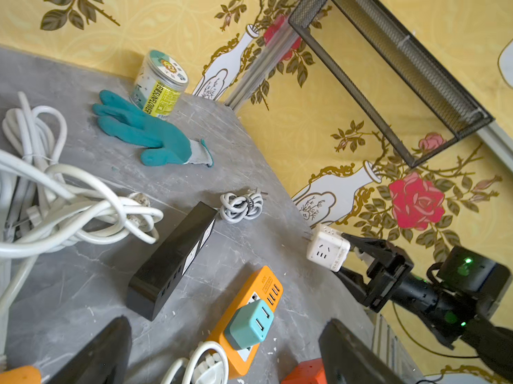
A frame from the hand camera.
After a left-right flip of the image, is the teal plug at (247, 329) to the right or left of the black power strip?
=> left
If we want the teal plug and the black power strip less likely to touch, which way should the teal plug be nudged sideways in the picture, left or right?
=> right
